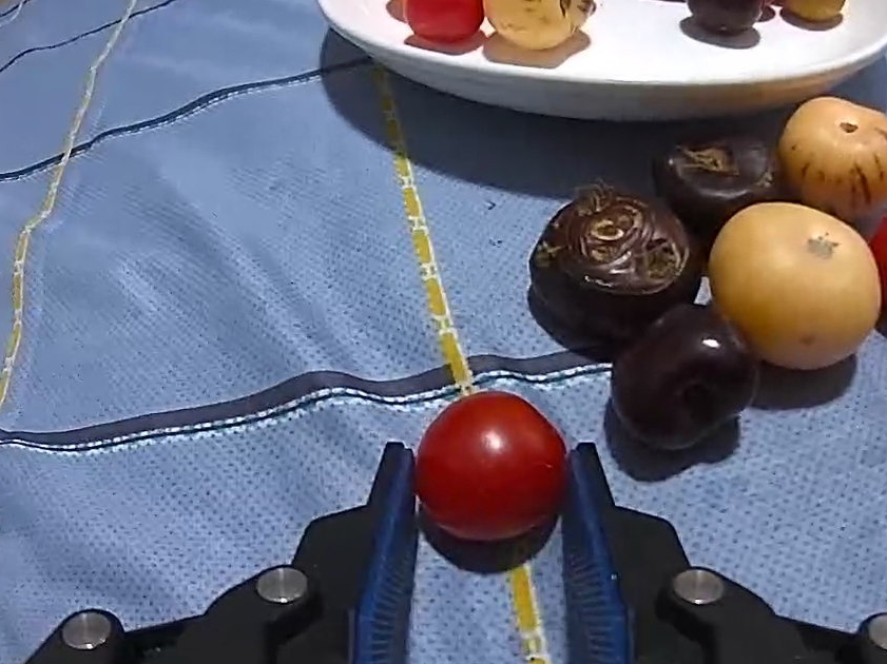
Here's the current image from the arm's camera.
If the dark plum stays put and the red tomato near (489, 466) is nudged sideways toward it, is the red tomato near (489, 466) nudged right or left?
right

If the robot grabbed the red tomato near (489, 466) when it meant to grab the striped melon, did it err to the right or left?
left

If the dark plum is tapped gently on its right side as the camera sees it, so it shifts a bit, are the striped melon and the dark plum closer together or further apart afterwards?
further apart

